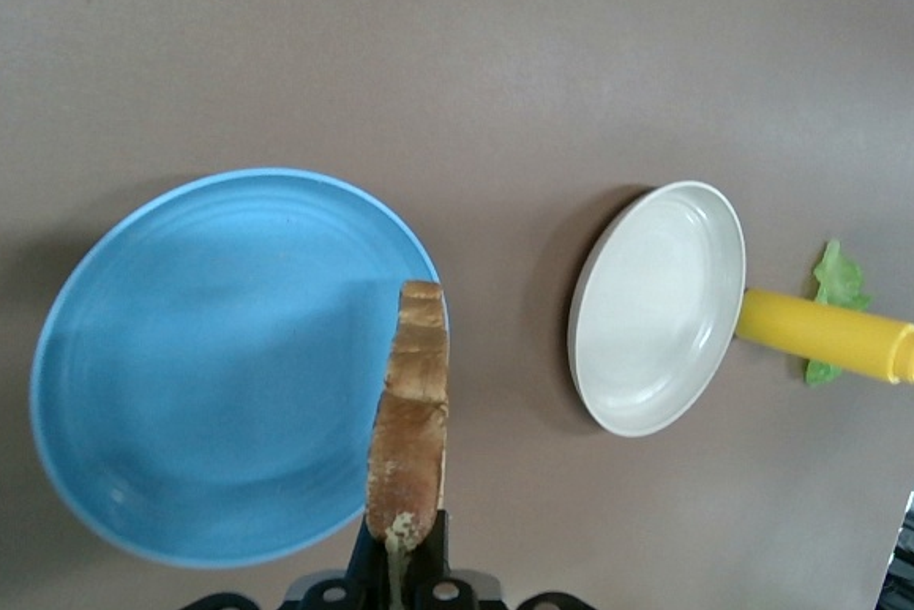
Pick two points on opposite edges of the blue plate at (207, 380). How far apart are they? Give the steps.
True span ≈ 19.3 cm
Edges: (157, 558), (283, 169)
Apparent span = √((283 - 157)² + (558 - 169)²) = 409 px
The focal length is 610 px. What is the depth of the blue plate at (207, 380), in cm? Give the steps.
Distance = focal length · true span / apparent span = 610 · 19.3 / 409 = 28.8 cm
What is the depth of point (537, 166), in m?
0.392
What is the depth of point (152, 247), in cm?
26.2
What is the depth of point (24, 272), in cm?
25.0
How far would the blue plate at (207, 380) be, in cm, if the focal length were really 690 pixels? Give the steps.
Distance = focal length · true span / apparent span = 690 · 19.3 / 409 = 32.6 cm
